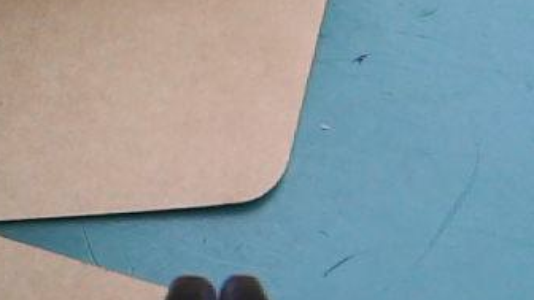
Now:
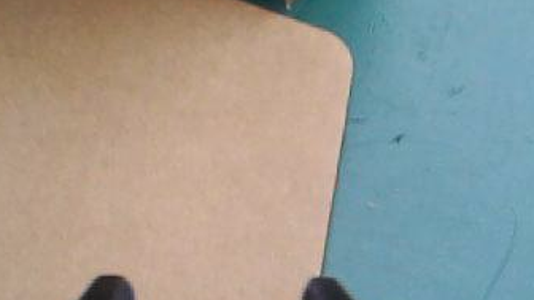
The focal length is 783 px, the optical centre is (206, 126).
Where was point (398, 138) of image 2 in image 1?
[360, 59]
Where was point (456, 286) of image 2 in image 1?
[409, 219]
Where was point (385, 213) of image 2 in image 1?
[340, 136]
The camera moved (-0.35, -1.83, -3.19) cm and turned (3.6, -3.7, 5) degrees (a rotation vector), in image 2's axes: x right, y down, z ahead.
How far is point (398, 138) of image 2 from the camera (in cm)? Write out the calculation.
Match in image 1: (360, 59)
Lens distortion: small
Corrected for the turn = (360, 59) rotated by (-3.6, 3.7, -5) degrees = (408, 92)
Disparity in y = 92 - 138 = -46 px
Pixels from centre = 92 - 126 = -34 px
Depth = (focal length × move down - pixels from centre × move ahead) / disparity = (783 × (-1.83) - (-34) × (-3.19)) / (-46) = (-1432.89 - 108.46) / (-46) = -1541.35 / (-46) = 33.5 cm
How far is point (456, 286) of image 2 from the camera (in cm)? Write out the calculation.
Match in image 1: (409, 219)
Lens distortion: small
Corrected for the turn = (409, 219) rotated by (-3.6, 3.7, -5) degrees = (476, 251)
Disparity in y = 251 - 286 = -35 px
Pixels from centre = 251 - 126 = 125 px
Depth = (focal length × move down - pixels from centre × move ahead) / disparity = (783 × (-1.83) - 125 × (-3.19)) / (-35) = (-1432.89 - (-398.75)) / (-35) = -1034.14 / (-35) = 29.5 cm
